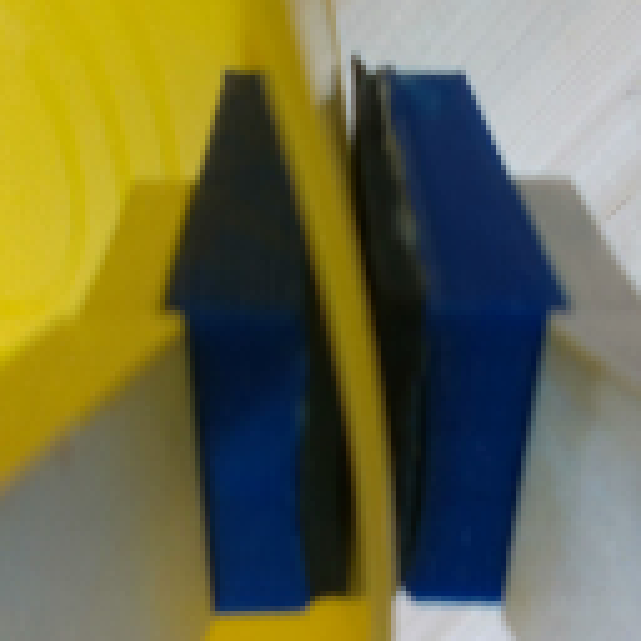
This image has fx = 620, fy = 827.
**Question:** Please estimate how far the surface at (x=428, y=67) lies from the surface at (x=623, y=182).
**Answer:** 10.2 centimetres

**Question:** Quick one: depth of the surface at (x=548, y=27)?
**Answer:** 27.3 centimetres

**Question:** I want to know how far the surface at (x=428, y=67) is from the camera.
**Answer:** 28.1 centimetres

**Question:** Guess how far the surface at (x=618, y=97) is from the lens.
**Answer:** 28.2 centimetres

**Question:** I'm wondering how far the surface at (x=578, y=107) is from the surface at (x=618, y=97).
**Answer:** 1.8 centimetres

**Question:** Is the gap between the camera and the surface at (x=623, y=182) smaller than 63 centimetres? Return a boolean.
**Answer:** true

